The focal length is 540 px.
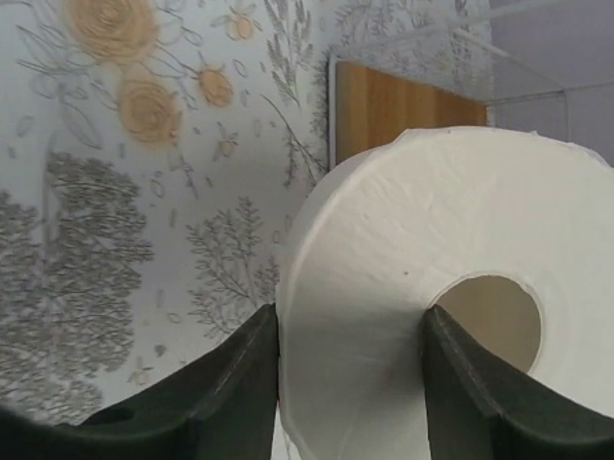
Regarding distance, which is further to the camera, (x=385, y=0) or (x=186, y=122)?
(x=385, y=0)

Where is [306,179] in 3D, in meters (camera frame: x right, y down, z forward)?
(0.000, -0.029, 0.312)

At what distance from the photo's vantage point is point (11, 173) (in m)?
0.20

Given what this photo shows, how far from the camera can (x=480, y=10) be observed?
46.7 cm

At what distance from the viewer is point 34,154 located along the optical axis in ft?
0.69

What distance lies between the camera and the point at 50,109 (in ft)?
0.70

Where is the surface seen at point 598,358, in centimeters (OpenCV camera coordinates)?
(8.0, 3.5, 13.8)

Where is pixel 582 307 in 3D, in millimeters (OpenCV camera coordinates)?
(74, 21, 136)

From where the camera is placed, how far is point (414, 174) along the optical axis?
12.6 cm

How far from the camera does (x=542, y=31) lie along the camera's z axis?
0.47m

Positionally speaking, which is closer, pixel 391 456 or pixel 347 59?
pixel 391 456

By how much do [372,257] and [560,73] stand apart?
42.1cm

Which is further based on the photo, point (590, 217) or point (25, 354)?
point (25, 354)

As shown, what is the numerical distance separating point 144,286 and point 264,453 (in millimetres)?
148

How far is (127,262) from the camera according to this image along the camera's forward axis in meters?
0.23

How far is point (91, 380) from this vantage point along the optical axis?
0.22m

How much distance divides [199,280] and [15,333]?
80 mm

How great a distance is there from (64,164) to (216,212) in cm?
7.3

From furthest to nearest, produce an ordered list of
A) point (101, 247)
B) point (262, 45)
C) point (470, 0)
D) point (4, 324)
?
point (470, 0)
point (262, 45)
point (101, 247)
point (4, 324)

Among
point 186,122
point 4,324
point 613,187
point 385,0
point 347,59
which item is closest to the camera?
point 613,187

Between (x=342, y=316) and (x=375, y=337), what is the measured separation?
0.033 feet

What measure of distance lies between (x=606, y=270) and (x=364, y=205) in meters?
0.07

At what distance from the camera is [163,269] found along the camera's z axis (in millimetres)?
247
